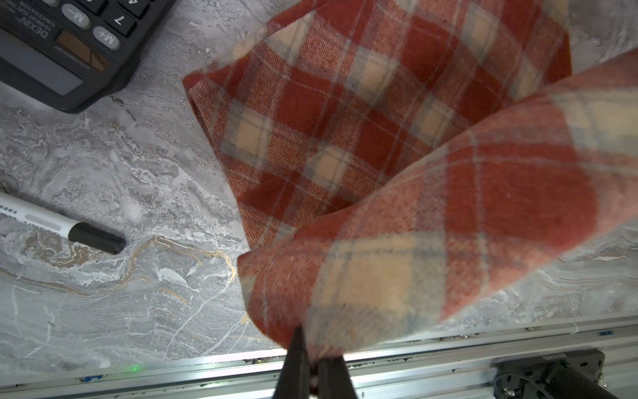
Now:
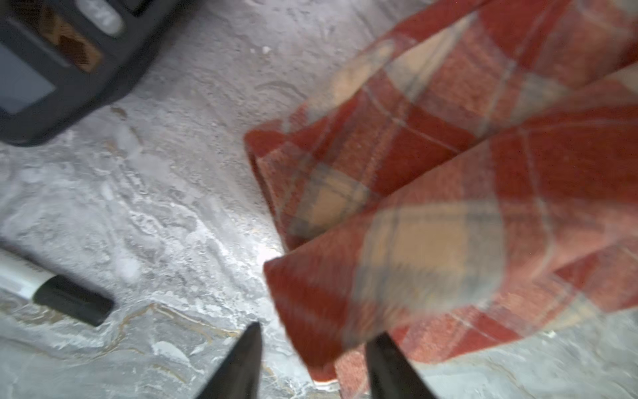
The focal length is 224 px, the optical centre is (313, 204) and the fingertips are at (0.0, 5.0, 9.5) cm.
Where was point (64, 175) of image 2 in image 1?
[84, 148]
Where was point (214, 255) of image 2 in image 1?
[194, 193]
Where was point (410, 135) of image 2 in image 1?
[294, 85]
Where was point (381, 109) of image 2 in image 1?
[271, 68]
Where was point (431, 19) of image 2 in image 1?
[287, 14]
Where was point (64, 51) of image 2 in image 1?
[87, 61]
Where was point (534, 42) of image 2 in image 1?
[359, 28]
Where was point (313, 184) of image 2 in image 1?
[233, 116]
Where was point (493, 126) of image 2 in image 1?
[340, 76]
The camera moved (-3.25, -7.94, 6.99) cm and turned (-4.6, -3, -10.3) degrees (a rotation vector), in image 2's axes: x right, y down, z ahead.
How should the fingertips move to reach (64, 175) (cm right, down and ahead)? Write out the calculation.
Match in image 1: (84, 148)
Lens distortion: small
Without the rotation = (84, 148) rotated by (4.6, 3, 10.3) degrees = (115, 93)
Disparity in y = 93 - 175 = -82 px
Pixels from centre = 93 - 204 = -111 px
Depth = (focal length * move down - pixels from centre * move ahead) / disparity = (224 * (-7.94) - (-111) * 6.99) / (-82) = (-1778.56 - (-775.89)) / (-82) = -1002.67 / (-82) = 12.2 cm
Right of the camera = (x - centre x) * depth / focal length = (64 - 313) * 12.2 / 224 = -13.6 cm
Down from the camera = (y - centre y) * depth / focal length = (175 - 204) * 12.2 / 224 = -1.6 cm
Offset = (right, down, depth) - fingertips = (-13.6, -1.6, 12.2) - (0.0, 5.0, 9.5) = (-13.6, -6.6, 2.7) cm
Is that point where the fingertips would close? no
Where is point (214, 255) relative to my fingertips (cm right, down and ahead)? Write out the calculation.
Match in image 1: (194, 193)
Lens distortion: small
Without the rotation = (194, 193) rotated by (4.6, 3, 10.3) degrees = (213, 156)
Disparity in y = 156 - 255 = -99 px
Pixels from centre = 156 - 204 = -48 px
Depth = (focal length * move down - pixels from centre * move ahead) / disparity = (224 * (-7.94) - (-48) * 6.99) / (-99) = (-1778.56 - (-335.52)) / (-99) = -1443.04 / (-99) = 14.6 cm
Right of the camera ≈ -6.4 cm
Down from the camera ≈ 3.1 cm
Offset = (right, down, depth) - fingertips = (-6.4, 3.1, 14.6) - (0.0, 5.0, 9.5) = (-6.4, -1.9, 5.1) cm
Is that point where the fingertips would close? no
